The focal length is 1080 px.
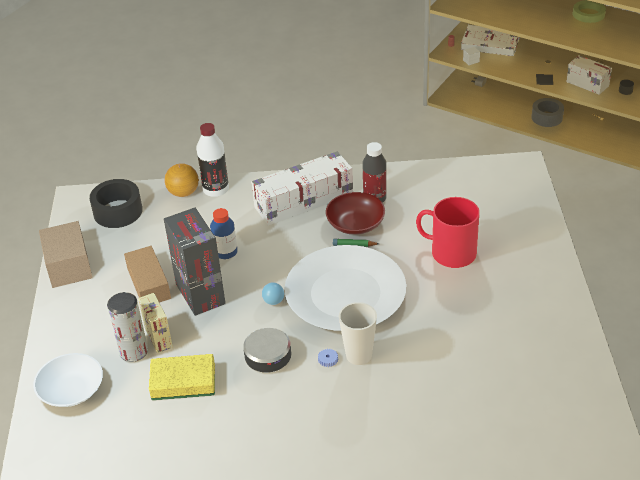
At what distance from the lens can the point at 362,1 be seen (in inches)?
179.65

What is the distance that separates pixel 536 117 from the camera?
383.4 centimetres

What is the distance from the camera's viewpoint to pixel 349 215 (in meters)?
2.242

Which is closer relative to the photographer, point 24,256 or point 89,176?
point 24,256

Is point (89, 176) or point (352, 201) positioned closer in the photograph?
point (352, 201)

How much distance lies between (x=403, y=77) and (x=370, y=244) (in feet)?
6.801

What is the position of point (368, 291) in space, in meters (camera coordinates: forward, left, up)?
(2.075, -0.093, -0.099)

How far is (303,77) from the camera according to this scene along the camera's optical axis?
13.650 ft

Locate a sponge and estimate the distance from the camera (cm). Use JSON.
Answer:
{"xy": [182, 377], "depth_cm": 190.1}

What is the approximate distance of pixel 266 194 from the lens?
2.199m

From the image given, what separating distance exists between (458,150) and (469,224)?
1765mm

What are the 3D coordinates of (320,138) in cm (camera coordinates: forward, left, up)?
(386.8, -0.2, 36.2)

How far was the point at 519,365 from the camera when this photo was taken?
1926mm

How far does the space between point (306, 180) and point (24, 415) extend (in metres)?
0.730

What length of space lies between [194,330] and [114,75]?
2.417 metres

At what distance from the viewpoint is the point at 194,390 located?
74.55 inches

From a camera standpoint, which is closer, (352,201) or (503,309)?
(503,309)

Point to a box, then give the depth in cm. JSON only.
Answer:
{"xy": [195, 260], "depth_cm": 196.8}

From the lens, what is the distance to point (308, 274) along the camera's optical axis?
2.108 m
